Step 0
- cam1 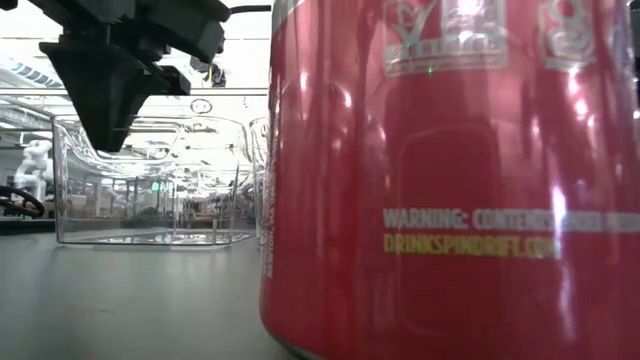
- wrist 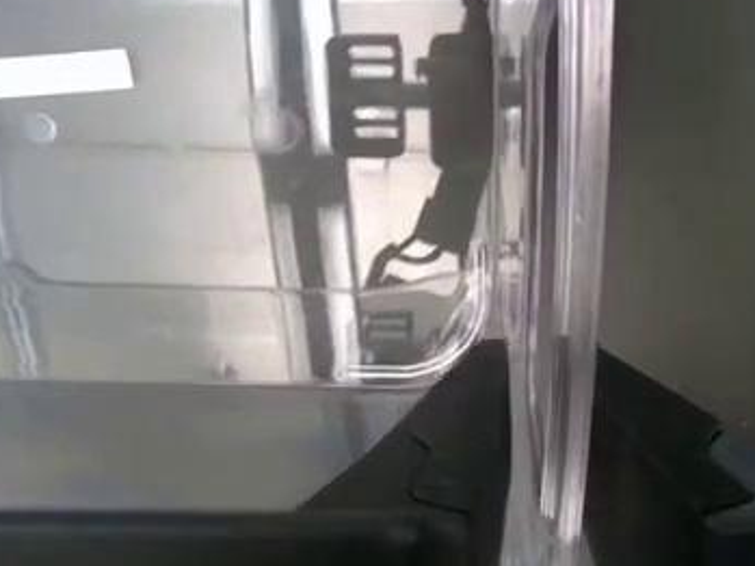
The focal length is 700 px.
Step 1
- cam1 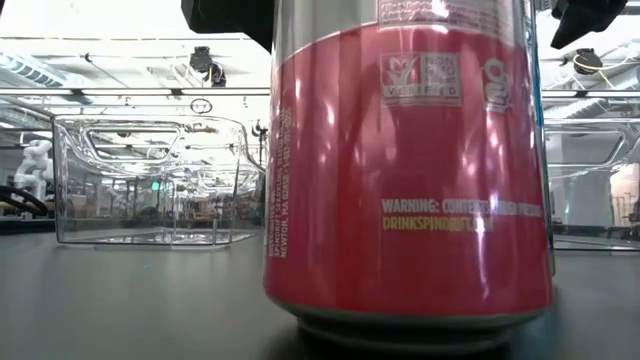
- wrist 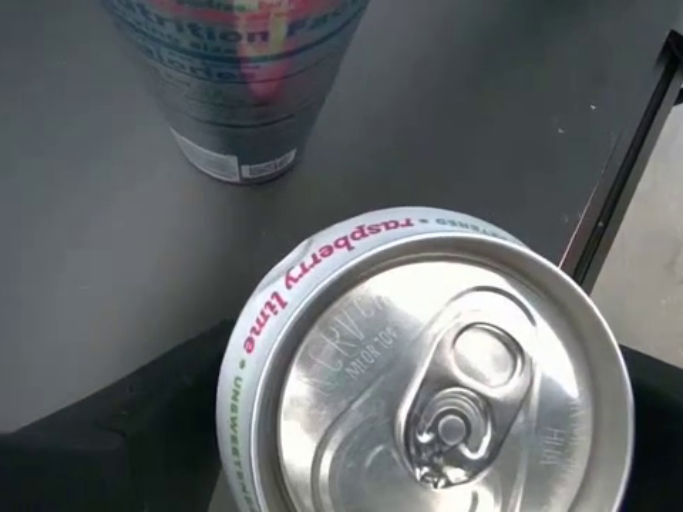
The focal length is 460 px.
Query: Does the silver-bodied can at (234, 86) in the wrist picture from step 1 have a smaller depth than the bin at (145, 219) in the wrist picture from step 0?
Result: yes
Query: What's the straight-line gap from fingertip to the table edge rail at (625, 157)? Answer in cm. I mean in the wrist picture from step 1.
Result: 16.6
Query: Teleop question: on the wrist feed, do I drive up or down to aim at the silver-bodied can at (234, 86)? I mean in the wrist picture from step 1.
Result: up
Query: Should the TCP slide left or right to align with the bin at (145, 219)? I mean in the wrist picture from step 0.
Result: left
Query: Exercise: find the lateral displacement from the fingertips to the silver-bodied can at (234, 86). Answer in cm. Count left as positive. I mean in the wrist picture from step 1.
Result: 3.1
